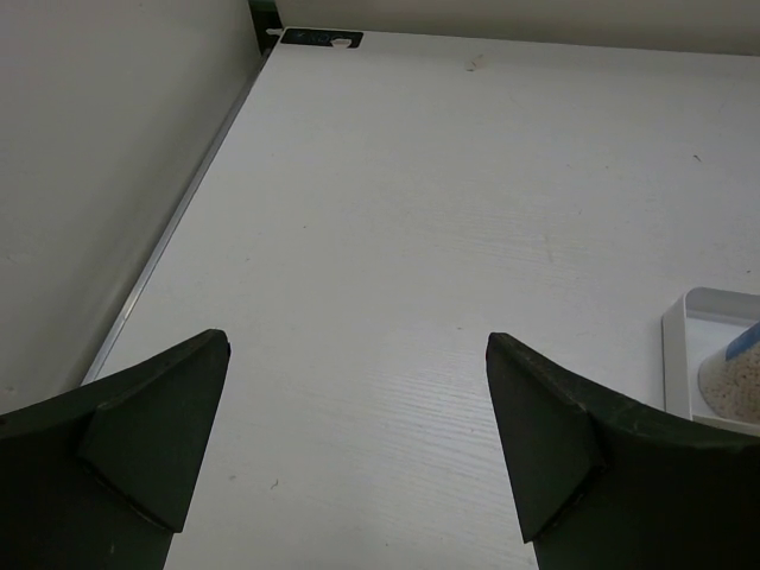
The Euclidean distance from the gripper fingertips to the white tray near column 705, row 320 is 35.9 centimeters.
